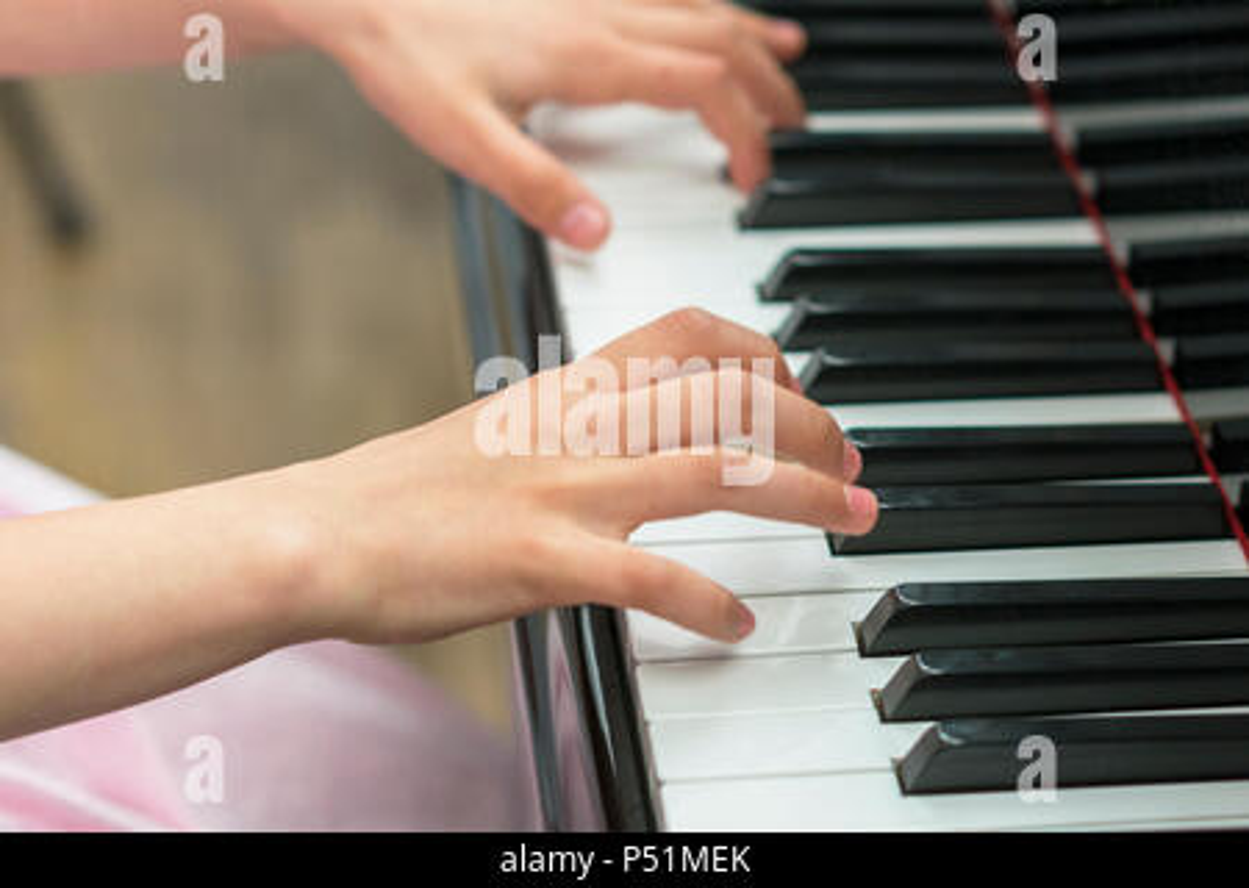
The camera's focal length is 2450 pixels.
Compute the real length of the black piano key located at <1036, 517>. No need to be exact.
Roughly 91 millimetres

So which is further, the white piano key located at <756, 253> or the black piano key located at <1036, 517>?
The white piano key

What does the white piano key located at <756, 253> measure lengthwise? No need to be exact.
Roughly 144 millimetres

